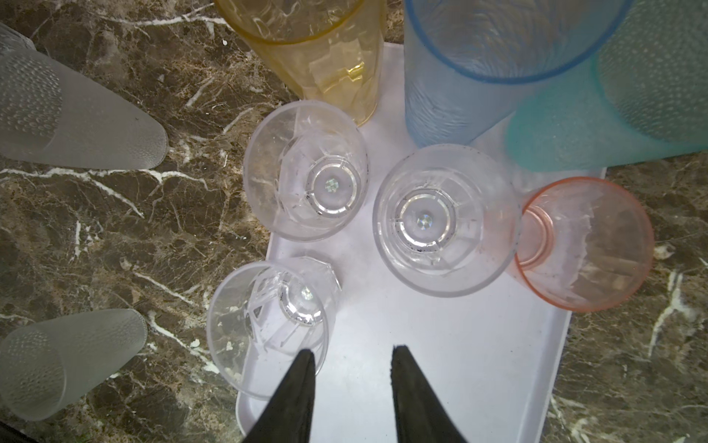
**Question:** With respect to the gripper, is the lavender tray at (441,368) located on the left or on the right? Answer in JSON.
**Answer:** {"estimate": "right"}

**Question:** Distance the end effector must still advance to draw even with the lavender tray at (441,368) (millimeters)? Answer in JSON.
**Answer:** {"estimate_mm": 85}

